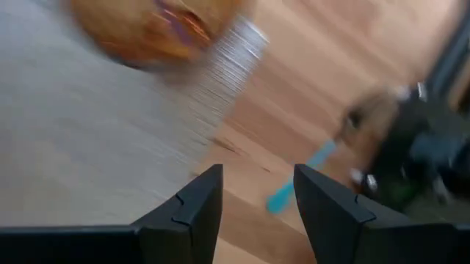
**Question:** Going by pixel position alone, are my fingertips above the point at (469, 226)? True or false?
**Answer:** True

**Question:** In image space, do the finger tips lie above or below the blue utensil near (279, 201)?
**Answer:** Above

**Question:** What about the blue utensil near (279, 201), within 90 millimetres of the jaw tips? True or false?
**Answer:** False

